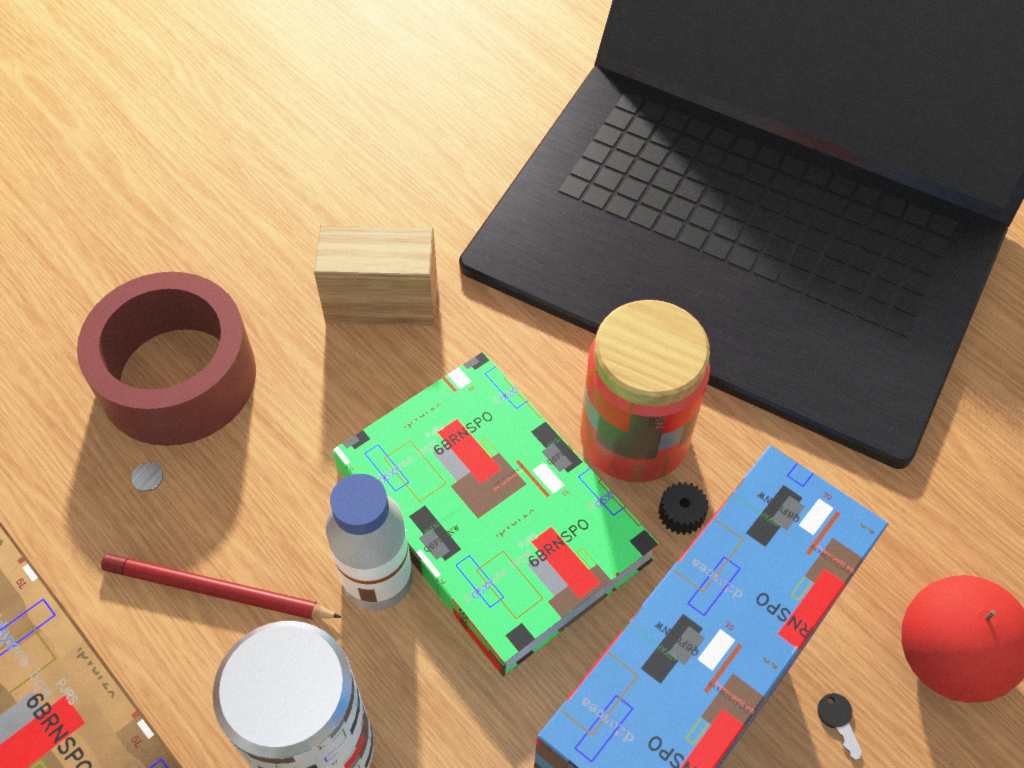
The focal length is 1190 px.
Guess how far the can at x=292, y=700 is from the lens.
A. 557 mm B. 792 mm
A
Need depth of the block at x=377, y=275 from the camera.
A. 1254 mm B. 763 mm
B
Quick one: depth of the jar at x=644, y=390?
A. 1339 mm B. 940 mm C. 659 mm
C
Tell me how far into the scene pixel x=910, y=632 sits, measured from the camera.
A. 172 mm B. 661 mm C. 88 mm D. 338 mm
B
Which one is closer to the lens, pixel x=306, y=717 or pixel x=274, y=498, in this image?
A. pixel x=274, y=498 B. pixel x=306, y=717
B
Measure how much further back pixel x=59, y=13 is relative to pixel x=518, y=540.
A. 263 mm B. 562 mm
A
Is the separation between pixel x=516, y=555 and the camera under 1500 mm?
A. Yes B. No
A
